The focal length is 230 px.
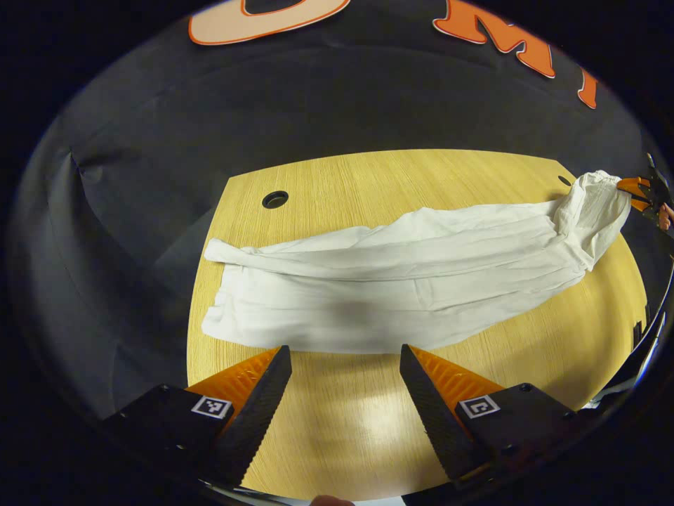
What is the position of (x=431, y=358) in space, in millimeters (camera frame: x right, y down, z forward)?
(58, 74, 116)

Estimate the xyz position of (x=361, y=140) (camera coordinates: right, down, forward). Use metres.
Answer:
(0.050, -0.265, 0.412)

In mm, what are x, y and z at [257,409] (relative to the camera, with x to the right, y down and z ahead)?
(-38, 83, 76)

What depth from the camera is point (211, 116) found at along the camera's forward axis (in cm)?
29.2

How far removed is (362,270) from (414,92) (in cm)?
38.7

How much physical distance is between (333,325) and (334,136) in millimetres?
391

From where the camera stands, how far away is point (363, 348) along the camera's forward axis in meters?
0.224

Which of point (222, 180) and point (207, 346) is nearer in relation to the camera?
point (207, 346)

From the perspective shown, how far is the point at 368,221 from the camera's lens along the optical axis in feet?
1.148

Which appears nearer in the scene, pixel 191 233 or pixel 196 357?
pixel 196 357

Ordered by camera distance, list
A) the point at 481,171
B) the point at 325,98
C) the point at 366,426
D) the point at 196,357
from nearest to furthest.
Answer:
the point at 366,426 < the point at 196,357 < the point at 325,98 < the point at 481,171

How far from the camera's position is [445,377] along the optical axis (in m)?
0.093

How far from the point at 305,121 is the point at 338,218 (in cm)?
22.7

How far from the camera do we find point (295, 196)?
1.326ft

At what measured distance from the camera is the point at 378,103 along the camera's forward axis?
32.8 centimetres

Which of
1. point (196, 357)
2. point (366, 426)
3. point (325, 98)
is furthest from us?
point (325, 98)

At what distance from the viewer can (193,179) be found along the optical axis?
15.41 inches

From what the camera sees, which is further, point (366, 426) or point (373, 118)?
point (373, 118)

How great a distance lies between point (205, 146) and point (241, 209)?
0.174 meters

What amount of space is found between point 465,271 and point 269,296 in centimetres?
26.1

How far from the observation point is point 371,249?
0.972ft

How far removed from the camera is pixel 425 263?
280 millimetres

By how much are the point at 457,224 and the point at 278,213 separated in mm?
304
